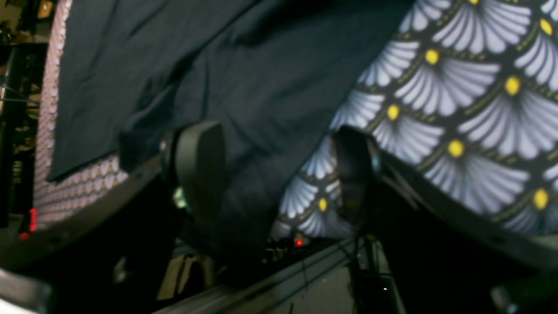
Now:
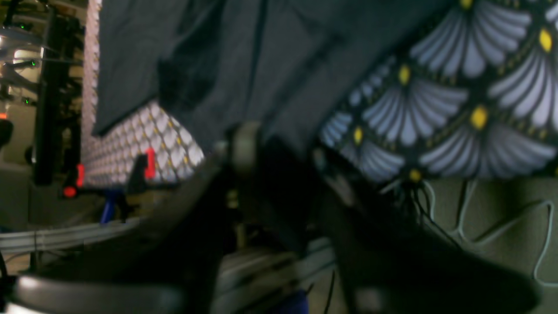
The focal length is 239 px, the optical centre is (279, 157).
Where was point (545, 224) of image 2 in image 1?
hidden
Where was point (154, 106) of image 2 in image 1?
[115, 160]
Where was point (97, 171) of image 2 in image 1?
[50, 217]
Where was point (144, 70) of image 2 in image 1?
[105, 126]
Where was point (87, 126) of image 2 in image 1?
[41, 168]
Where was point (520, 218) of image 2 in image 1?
hidden
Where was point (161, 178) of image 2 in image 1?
hidden
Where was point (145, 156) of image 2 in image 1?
hidden
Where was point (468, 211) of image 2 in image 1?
hidden
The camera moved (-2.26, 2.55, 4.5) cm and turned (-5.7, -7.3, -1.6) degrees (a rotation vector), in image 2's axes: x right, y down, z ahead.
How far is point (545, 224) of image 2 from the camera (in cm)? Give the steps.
In image 1: hidden, so can't triangulate
Estimated depth ≈ 56.1 cm
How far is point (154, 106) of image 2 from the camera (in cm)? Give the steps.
In image 1: (115, 160)
Lens distortion: small
Without the rotation = (115, 160) rotated by (5.7, 7.3, 1.6) degrees = (156, 133)
Disparity in y = 133 − 106 = 27 px
Pixels from centre = 133 − 157 = -24 px
Depth = (focal length × move down − pixels from centre × move ahead) ÷ disparity = (239 × 2.55 − (-24) × 4.5) ÷ 27 = (609.45 − (-108)) ÷ 27 = 717.45 ÷ 27 = 26.6 cm
